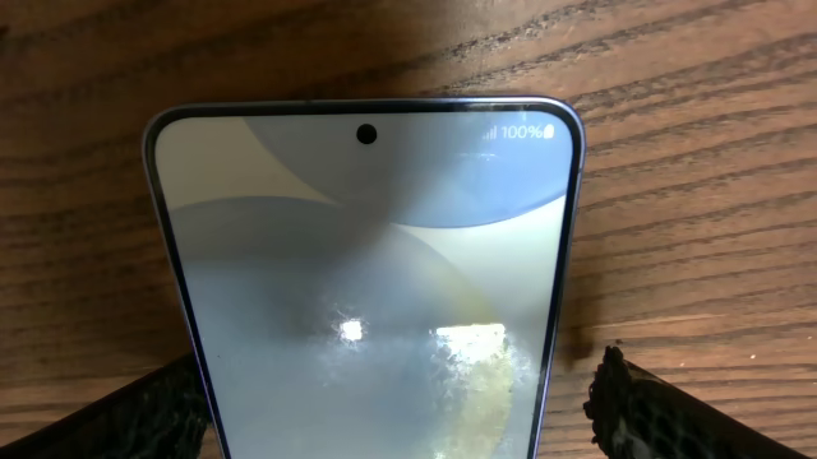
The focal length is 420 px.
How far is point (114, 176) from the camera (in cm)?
7.8
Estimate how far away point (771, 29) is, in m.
0.08
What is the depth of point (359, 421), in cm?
9.5
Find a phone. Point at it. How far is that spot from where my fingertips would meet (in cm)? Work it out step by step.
Where the fingertips would meet: at (405, 377), depth ≈ 9.5 cm
Phone: at (367, 216), depth ≈ 7.6 cm
Ahead = object depth - fingertip depth = 7.6 - 9.5 = -1.9 cm
Right of the fingertips ≈ -0.7 cm
Down from the fingertips ≈ -3.6 cm
Total distance = √(ahead² + right² + down²) = √((-1.9)² + (-0.7)² + (-3.6)²) = 4.1 cm
